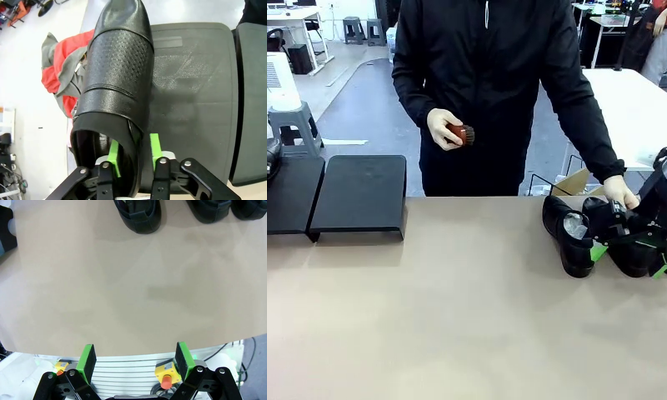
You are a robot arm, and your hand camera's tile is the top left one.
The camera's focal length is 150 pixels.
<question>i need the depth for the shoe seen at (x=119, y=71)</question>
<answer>Looks like 5.6 inches.</answer>
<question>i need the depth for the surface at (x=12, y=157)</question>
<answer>Looks like 62.0 inches.</answer>
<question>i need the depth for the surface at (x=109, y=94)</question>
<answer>Looks like 5.2 inches.</answer>
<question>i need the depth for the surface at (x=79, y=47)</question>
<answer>Looks like 17.6 inches.</answer>
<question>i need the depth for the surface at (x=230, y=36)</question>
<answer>Looks like 6.5 inches.</answer>
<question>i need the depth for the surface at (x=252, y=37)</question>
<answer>Looks like 6.1 inches.</answer>
